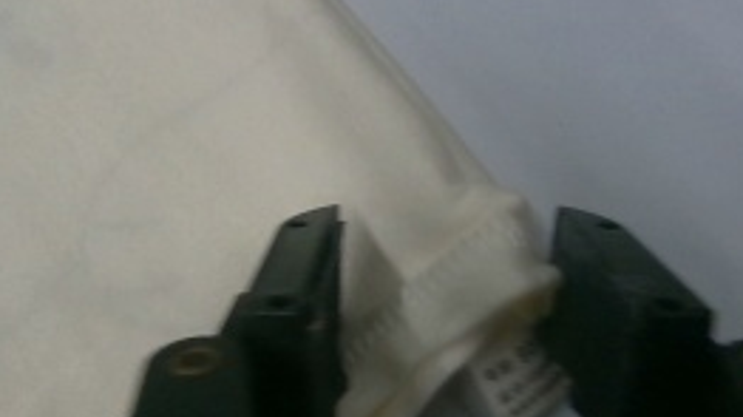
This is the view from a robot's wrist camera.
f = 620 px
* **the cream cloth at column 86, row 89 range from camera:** 5 inches
